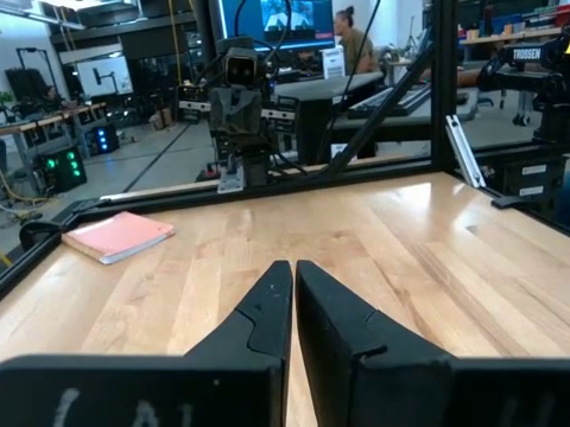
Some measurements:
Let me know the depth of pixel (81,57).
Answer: 5.13 metres
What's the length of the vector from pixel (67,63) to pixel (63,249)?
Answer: 5.59 metres
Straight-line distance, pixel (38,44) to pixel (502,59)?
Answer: 6.03 metres
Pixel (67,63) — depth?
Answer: 5.07 metres
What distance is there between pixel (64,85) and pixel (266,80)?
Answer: 5.74 metres
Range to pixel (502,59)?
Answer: 0.73 metres
